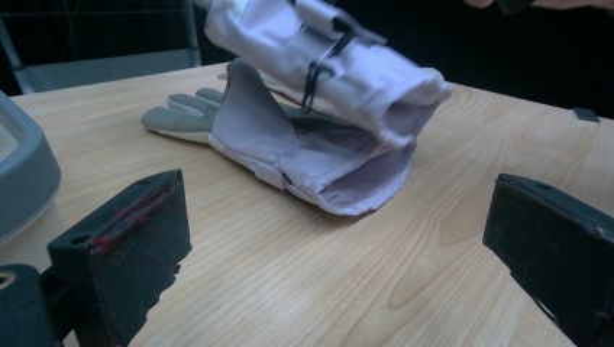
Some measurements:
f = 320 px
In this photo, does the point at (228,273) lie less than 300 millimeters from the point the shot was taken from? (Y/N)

Y

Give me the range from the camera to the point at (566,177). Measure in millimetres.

263

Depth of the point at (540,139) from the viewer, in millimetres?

326

